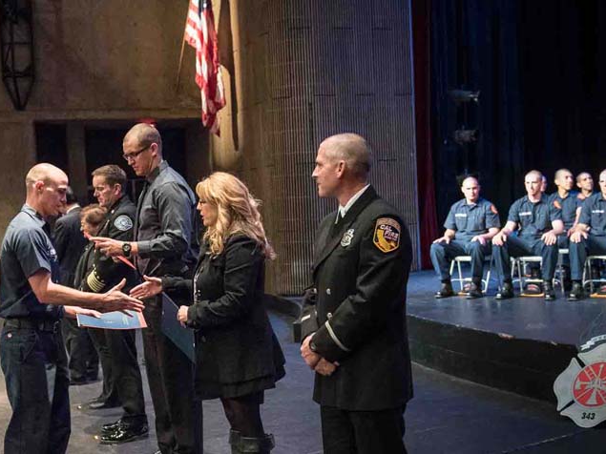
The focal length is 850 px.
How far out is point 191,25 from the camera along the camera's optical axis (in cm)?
1128

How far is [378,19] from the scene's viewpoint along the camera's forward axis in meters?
10.4

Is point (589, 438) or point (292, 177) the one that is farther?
point (292, 177)

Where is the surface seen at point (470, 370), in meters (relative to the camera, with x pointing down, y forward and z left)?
(1.10, 6.50, -1.29)

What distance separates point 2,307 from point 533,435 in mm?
3118

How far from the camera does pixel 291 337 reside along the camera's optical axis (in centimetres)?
865

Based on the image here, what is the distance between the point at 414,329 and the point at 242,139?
16.1 feet

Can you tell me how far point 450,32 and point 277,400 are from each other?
24.3 feet

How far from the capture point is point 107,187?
5438 millimetres

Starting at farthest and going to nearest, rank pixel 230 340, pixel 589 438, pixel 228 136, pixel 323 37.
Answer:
1. pixel 228 136
2. pixel 323 37
3. pixel 589 438
4. pixel 230 340

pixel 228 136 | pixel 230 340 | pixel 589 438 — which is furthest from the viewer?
pixel 228 136

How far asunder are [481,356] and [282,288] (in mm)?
4477

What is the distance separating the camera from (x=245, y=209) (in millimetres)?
3866

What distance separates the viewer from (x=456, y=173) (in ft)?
39.9

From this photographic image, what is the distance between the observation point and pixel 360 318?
10.2ft

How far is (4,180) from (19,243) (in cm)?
857

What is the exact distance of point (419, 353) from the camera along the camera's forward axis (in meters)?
7.24

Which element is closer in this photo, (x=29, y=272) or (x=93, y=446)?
(x=29, y=272)

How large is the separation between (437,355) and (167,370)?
10.6 feet

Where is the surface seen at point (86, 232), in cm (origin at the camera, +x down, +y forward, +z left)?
(4, 620, 158)

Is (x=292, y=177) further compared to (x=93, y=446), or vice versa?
(x=292, y=177)

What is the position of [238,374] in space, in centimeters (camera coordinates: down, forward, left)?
(65, 374, 29)

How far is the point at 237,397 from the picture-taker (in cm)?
377
